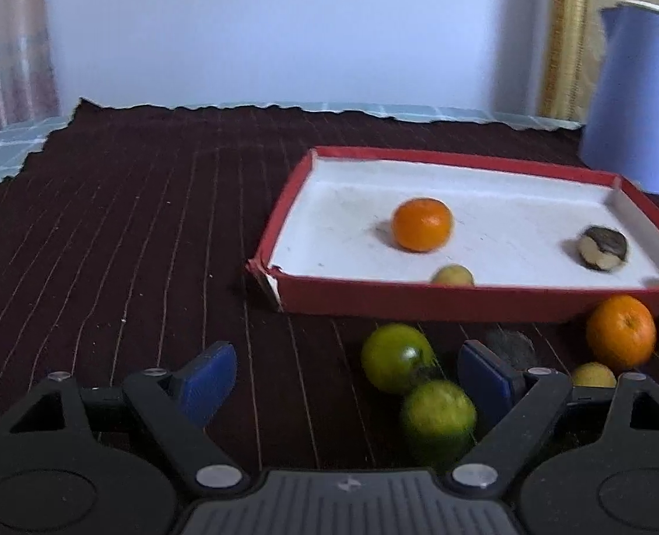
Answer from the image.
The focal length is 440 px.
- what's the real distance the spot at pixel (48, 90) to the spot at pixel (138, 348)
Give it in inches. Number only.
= 44.3
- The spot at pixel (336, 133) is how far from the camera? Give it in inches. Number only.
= 21.0
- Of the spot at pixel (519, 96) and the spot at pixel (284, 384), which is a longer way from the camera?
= spot at pixel (519, 96)
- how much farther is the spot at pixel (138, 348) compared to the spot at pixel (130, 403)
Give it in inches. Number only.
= 5.6
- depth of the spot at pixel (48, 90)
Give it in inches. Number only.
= 37.6
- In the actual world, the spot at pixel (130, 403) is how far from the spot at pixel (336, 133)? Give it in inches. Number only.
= 19.5
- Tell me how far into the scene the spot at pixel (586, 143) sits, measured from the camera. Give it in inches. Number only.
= 19.2
